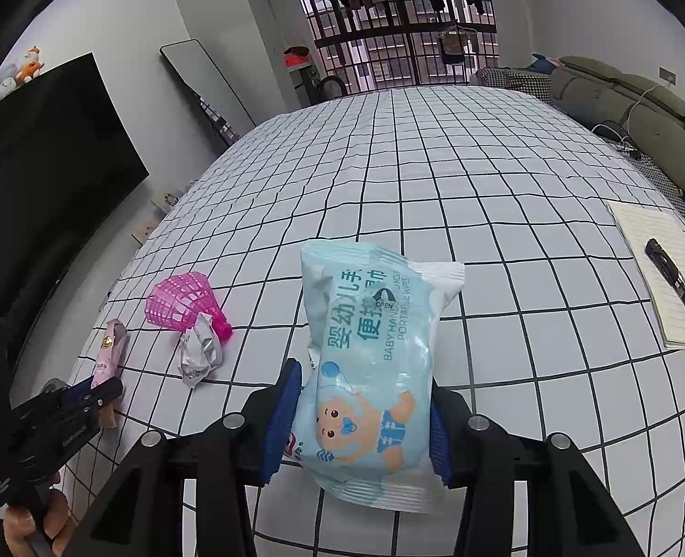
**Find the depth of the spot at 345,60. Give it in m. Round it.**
About 2.88 meters from the camera.

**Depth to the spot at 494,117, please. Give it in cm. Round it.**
42 centimeters or so.

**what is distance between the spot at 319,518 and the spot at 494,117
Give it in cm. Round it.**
My estimate is 60 centimeters.

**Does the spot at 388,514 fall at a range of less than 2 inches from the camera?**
No.

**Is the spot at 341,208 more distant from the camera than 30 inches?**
No.

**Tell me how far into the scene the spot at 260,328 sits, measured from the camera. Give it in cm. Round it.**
Somewhere near 20 centimeters.

